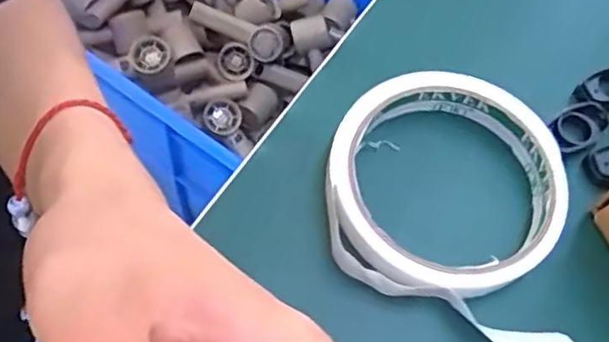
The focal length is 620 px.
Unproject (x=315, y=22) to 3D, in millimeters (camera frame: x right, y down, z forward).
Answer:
(17, -231, 964)

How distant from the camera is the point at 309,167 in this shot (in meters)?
0.250

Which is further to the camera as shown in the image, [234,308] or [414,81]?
[414,81]

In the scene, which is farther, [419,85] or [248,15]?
[248,15]

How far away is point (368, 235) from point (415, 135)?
71 mm

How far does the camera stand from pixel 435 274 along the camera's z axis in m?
0.222

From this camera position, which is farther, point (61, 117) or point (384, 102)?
point (384, 102)

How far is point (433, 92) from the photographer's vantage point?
0.262m

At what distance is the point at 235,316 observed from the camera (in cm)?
14.0

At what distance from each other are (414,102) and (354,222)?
6.7cm

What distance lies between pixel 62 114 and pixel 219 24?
77.9 cm

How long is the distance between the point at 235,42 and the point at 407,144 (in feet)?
2.353

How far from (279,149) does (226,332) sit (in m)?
0.126

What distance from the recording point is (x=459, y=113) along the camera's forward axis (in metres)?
0.272

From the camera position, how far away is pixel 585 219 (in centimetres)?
26.0

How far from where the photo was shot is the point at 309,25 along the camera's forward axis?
3.161ft

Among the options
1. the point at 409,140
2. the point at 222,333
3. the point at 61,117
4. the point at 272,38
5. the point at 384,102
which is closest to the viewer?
the point at 222,333

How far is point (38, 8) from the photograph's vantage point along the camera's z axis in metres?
0.280

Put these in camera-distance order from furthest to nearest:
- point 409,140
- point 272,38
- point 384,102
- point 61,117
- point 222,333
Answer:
point 272,38 > point 409,140 > point 384,102 > point 61,117 > point 222,333

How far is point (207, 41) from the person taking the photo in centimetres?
97.4

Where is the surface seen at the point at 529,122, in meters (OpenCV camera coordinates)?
(0.092, -0.020, 0.255)

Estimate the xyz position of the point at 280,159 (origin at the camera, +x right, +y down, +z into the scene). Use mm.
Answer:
(-10, -5, 254)

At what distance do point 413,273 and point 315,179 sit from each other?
0.055 meters
